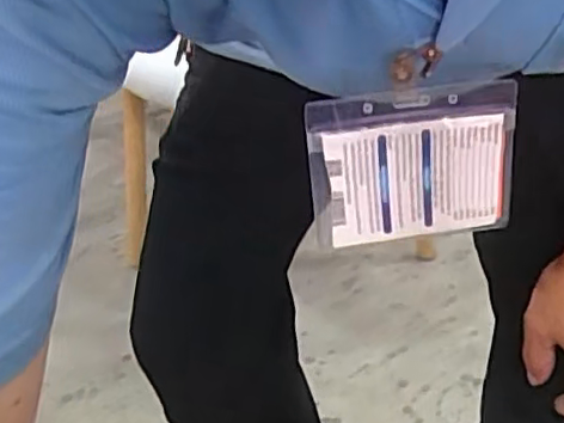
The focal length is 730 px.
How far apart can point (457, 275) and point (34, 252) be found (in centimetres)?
121.2

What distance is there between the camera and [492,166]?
0.363m

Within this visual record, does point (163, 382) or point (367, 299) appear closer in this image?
point (163, 382)

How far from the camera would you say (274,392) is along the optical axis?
69.3 cm

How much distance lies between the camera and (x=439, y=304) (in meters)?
1.319

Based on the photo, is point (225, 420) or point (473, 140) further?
point (225, 420)

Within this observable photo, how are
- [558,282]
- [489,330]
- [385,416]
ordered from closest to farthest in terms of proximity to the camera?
1. [558,282]
2. [385,416]
3. [489,330]

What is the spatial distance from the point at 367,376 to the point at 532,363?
666mm

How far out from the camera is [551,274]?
1.708 feet

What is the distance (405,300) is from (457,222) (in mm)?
1003

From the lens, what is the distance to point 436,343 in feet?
4.031

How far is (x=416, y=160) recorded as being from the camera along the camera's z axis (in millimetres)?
362

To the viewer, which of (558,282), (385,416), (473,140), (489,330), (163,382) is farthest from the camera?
(489,330)

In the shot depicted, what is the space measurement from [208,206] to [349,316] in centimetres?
79.0

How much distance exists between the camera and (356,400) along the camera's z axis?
3.752 ft

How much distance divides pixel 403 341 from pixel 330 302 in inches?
6.96

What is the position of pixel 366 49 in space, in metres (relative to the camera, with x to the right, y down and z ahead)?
(0.041, -0.079, 0.355)

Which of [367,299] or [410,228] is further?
[367,299]

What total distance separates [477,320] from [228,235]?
0.735 meters

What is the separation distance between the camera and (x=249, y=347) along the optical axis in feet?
2.216

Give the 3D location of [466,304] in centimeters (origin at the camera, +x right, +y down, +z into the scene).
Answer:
(32.8, 16.5, 129.3)

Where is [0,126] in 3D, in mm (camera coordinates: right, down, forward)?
(-79, -24, 207)

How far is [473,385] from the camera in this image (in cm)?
113.2
